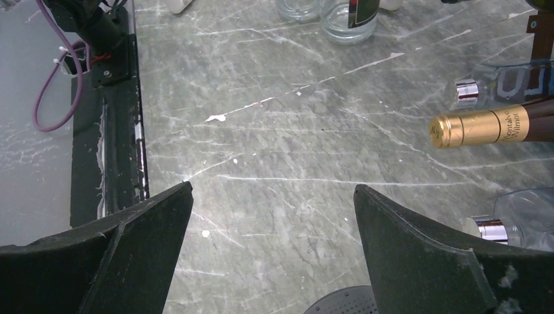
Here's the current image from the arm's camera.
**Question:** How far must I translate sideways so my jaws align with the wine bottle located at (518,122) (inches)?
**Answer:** right: 7.3 inches

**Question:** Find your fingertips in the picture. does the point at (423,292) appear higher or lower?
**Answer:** lower

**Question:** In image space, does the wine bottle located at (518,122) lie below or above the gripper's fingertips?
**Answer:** above

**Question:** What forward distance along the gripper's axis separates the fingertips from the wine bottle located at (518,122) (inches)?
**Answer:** approx. 3.0 inches

